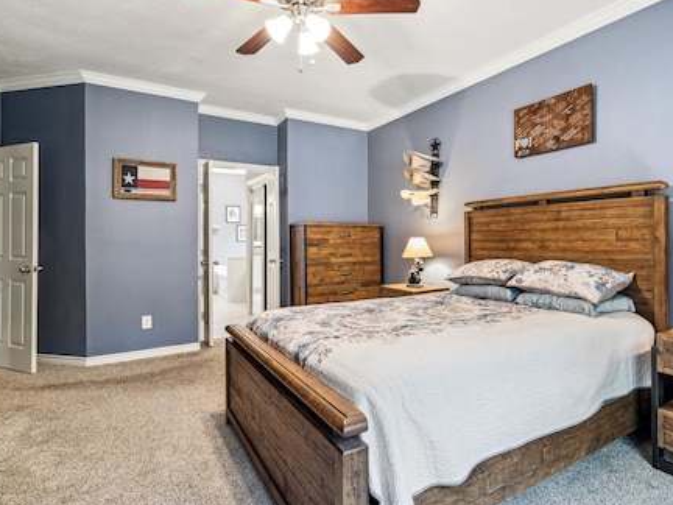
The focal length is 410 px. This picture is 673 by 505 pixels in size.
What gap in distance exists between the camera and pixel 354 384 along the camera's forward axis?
1.37 meters

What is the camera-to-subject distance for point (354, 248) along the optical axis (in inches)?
193

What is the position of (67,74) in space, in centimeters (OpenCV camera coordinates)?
(-241, -163, 400)

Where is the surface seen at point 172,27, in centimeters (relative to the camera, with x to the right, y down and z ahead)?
(-116, -162, 307)

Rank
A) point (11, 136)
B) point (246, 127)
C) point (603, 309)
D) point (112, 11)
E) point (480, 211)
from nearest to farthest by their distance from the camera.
point (603, 309) < point (112, 11) < point (480, 211) < point (11, 136) < point (246, 127)

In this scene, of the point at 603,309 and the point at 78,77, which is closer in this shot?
the point at 603,309

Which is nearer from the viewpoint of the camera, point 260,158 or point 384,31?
point 384,31

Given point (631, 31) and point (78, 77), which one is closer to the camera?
point (631, 31)

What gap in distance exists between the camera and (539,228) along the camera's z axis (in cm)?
297

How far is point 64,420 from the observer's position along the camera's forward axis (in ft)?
9.52

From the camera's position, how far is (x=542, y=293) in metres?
2.51

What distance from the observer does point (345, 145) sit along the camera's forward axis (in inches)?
206

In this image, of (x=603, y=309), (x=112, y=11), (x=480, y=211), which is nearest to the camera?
(x=603, y=309)

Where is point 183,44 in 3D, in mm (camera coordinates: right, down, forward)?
(-1174, -1626, 3332)

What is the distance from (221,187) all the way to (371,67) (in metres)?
6.37

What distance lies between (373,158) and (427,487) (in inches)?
172

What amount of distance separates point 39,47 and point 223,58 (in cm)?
139

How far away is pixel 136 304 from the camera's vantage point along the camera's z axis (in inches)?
169

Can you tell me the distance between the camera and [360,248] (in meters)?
4.93

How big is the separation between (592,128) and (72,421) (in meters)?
3.99

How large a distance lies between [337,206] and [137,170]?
218cm

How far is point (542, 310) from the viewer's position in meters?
2.33

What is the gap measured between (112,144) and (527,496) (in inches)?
172
